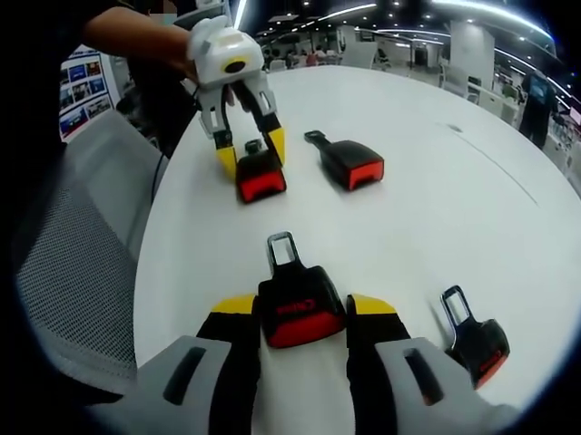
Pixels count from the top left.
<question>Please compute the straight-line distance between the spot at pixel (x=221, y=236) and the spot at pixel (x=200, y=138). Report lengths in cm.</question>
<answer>35.8 centimetres.</answer>
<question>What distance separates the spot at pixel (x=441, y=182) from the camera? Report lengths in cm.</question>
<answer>18.6 centimetres.</answer>
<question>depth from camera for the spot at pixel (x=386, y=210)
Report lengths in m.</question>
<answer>0.173 metres.</answer>
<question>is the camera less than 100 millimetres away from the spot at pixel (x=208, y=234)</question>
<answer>No.</answer>
